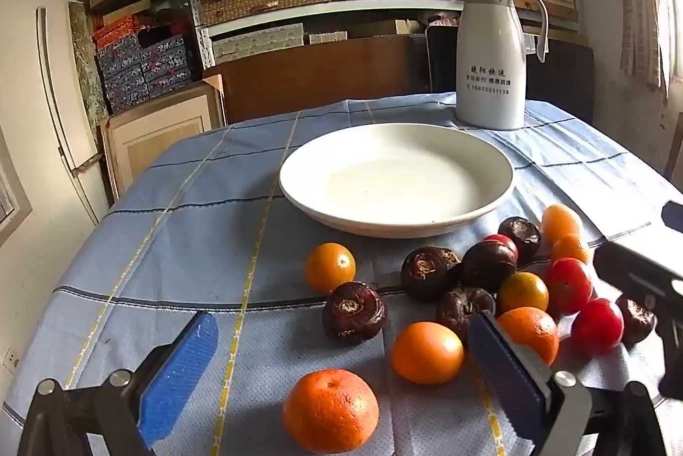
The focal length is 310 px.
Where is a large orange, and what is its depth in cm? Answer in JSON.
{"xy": [331, 410], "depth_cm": 11.7}
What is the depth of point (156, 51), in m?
1.038
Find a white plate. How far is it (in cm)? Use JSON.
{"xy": [383, 181], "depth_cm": 34.8}
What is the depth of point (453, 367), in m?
0.144
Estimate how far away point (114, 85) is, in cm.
106.8
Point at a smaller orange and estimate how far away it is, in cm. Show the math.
Pixel: (331, 266)
Edge pixels: (305, 280), (351, 254)
Size in the image = sqrt((351 - 305)**2 + (280 - 254)**2) = 53 px
Actual size ~ 3.8 cm
Depth = focal length * actual size / size in the image = 310 * 3.8 / 53 = 22.2 cm
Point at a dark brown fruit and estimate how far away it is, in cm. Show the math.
Pixel: (355, 313)
Edge pixels: (325, 302), (383, 324)
Size in the image = sqrt((383 - 325)**2 + (324 - 302)**2) = 62 px
Actual size ~ 4.0 cm
Depth = focal length * actual size / size in the image = 310 * 4.0 / 62 = 20.0 cm
